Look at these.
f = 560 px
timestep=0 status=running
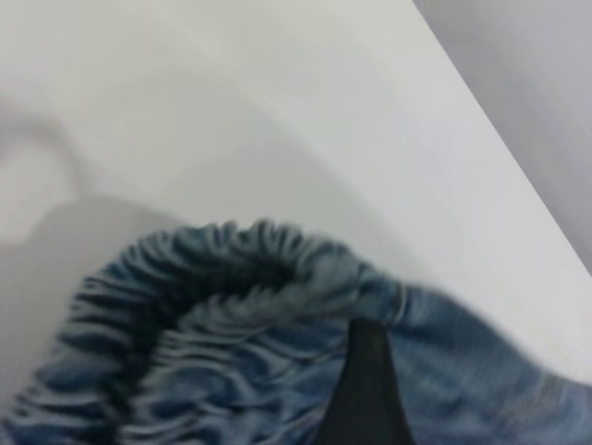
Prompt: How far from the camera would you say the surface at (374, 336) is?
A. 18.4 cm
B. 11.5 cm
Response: B

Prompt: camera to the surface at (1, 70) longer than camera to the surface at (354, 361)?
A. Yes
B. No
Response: A

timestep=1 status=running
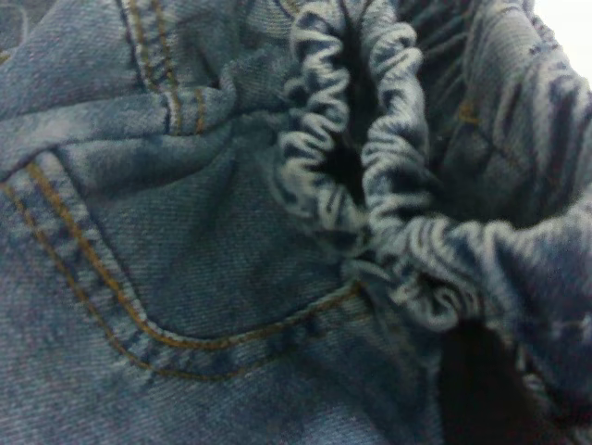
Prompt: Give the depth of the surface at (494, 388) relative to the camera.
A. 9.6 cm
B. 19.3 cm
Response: A

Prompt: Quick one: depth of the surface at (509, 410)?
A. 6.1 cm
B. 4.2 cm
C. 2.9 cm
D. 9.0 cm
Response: D

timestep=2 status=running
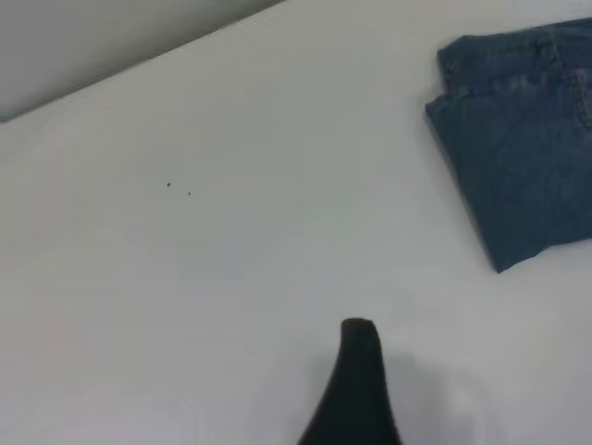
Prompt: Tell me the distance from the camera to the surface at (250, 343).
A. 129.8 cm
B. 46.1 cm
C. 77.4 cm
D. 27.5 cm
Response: B

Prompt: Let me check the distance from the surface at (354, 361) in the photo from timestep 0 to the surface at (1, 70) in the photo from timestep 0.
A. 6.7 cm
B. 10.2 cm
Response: B

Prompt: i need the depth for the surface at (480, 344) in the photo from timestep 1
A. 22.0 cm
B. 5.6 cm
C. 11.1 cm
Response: C

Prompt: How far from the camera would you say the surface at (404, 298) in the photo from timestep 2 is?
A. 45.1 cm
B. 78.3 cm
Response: A

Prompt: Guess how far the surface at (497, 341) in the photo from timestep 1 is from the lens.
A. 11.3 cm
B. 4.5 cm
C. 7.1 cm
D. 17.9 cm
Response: A

